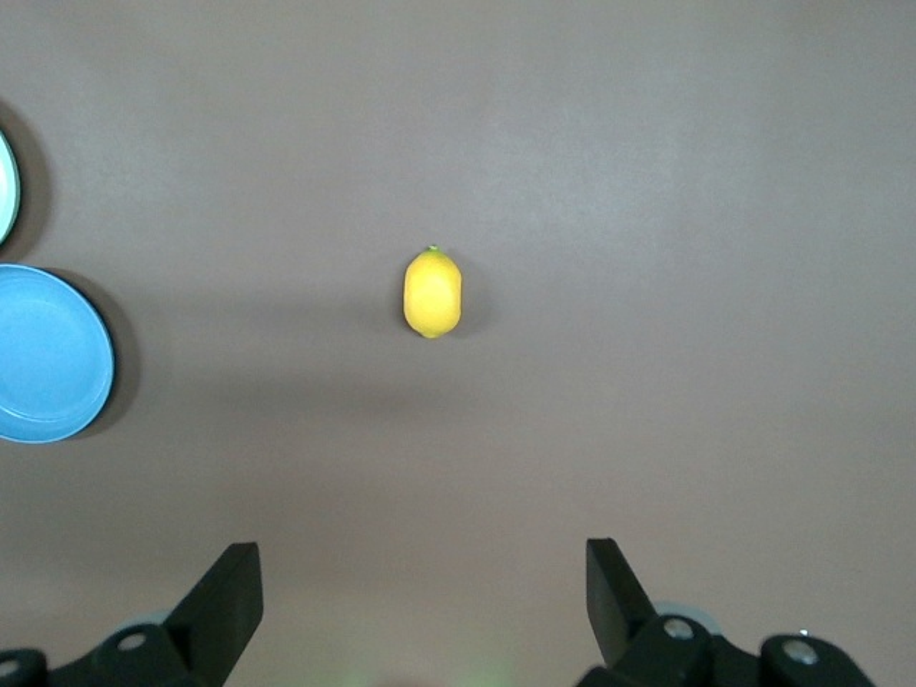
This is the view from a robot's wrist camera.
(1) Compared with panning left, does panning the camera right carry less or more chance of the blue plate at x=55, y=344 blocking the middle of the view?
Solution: Less.
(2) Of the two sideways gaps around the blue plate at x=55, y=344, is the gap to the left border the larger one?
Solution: No.
